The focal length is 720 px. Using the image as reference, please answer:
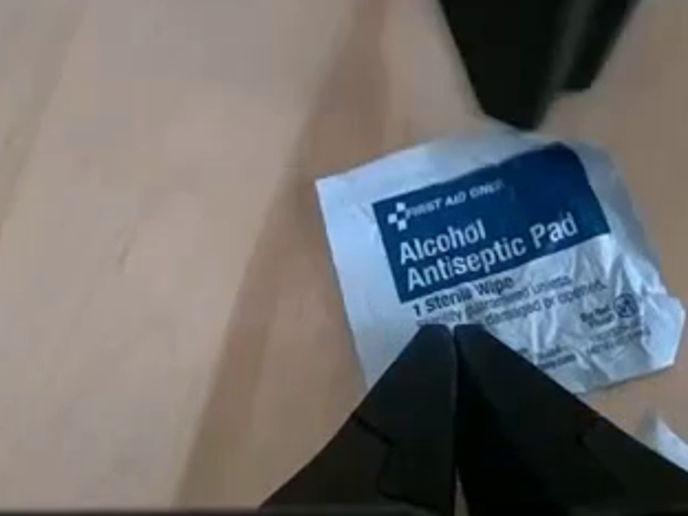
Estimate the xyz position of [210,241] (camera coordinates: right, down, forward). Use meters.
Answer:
(-0.020, -0.003, 0.113)

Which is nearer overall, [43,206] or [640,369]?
[640,369]

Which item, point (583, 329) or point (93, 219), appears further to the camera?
point (93, 219)

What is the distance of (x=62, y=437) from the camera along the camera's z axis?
108mm

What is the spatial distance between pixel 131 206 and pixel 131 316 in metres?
0.02

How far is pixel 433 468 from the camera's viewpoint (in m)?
0.06

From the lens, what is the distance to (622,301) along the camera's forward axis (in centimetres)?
9.4

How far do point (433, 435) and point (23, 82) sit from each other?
0.11 meters

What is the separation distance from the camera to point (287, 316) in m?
0.11

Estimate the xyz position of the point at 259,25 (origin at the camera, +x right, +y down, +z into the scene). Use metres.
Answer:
(-0.015, -0.041, 0.125)

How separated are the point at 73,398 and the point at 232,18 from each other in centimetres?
6.9

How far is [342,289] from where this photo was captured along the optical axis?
0.10 m

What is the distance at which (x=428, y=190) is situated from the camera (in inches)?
4.19

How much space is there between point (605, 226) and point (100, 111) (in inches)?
3.42

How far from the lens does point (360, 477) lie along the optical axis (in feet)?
0.21

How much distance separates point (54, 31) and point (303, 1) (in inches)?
1.96

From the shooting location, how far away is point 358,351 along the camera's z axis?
3.95 inches

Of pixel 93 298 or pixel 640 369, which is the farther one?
pixel 93 298

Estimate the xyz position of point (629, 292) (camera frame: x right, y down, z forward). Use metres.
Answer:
(0.038, 0.005, 0.094)

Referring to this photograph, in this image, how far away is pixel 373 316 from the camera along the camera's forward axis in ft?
0.33
